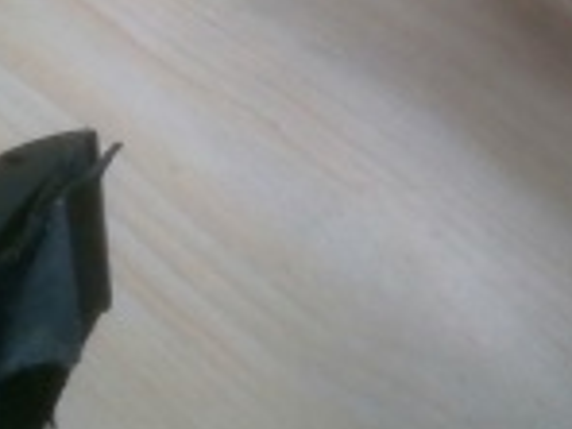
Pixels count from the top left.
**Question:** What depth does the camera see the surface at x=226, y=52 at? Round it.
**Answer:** The depth is 17 cm.

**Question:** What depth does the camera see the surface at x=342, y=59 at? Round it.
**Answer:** The depth is 16 cm.

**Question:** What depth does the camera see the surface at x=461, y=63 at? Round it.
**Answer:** The depth is 16 cm.

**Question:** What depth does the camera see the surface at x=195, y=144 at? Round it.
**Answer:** The depth is 16 cm.

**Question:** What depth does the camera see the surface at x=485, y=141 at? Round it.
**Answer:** The depth is 15 cm.

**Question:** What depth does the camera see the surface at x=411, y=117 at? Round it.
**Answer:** The depth is 15 cm.

